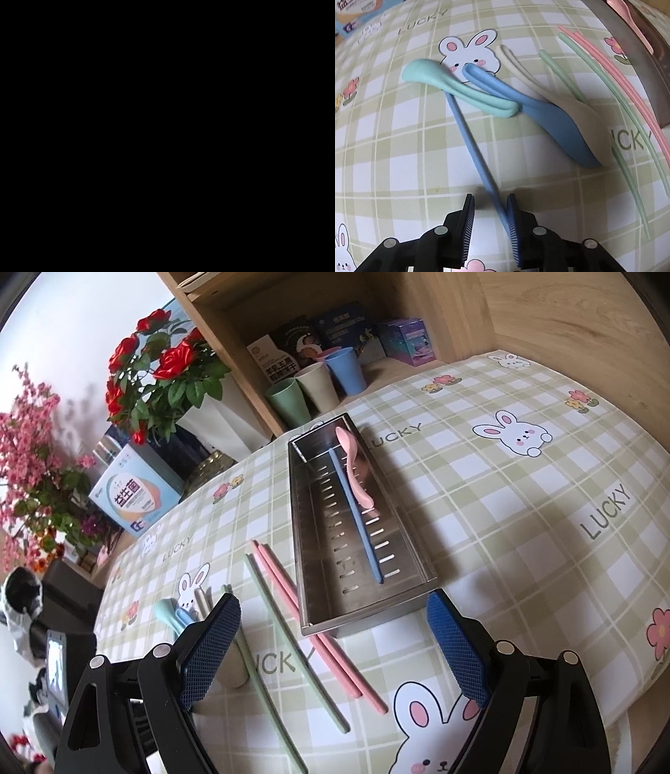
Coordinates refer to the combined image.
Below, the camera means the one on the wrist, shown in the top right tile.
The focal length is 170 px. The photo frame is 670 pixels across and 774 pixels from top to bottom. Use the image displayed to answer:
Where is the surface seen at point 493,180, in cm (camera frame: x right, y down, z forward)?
(-0.7, 3.5, 13.2)

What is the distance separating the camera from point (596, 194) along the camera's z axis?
4.80 inches

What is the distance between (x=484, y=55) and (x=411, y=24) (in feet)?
0.597

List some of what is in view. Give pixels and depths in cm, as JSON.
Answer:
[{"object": "blue spoon", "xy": [547, 120], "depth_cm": 13.2}, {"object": "teal spoon", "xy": [458, 89], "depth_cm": 15.3}, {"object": "blue chopstick", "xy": [472, 148], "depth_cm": 14.2}, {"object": "beige spoon", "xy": [583, 112], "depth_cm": 12.0}]

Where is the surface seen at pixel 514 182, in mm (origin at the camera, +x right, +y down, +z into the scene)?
(10, 36, 131)

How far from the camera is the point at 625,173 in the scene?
125 mm

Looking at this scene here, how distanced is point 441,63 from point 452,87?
0.049 meters

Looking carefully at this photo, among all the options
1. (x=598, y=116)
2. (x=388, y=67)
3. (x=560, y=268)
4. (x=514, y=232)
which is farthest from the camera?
(x=388, y=67)

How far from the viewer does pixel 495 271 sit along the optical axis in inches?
4.22

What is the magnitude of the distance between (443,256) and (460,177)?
3.12 inches

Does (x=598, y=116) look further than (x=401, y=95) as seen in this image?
No

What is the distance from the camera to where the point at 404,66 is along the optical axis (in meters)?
0.184

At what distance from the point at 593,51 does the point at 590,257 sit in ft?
0.667

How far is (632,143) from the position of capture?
13.3 cm

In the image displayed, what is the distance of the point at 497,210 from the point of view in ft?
0.408

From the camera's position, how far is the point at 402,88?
172 millimetres

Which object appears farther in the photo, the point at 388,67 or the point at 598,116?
the point at 388,67

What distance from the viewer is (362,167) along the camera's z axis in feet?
0.474
